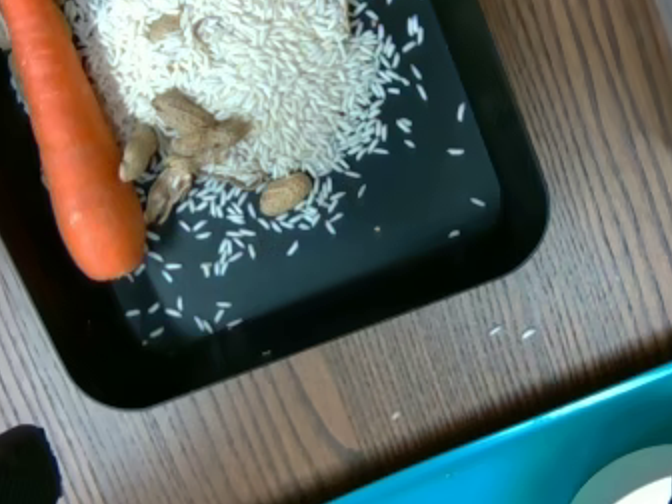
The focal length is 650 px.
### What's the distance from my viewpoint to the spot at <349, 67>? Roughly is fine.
~25 cm.

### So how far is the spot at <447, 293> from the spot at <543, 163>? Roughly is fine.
~7 cm.

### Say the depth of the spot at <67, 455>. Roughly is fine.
~30 cm.

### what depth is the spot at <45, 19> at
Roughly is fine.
~24 cm.

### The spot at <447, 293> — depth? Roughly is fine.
~24 cm.

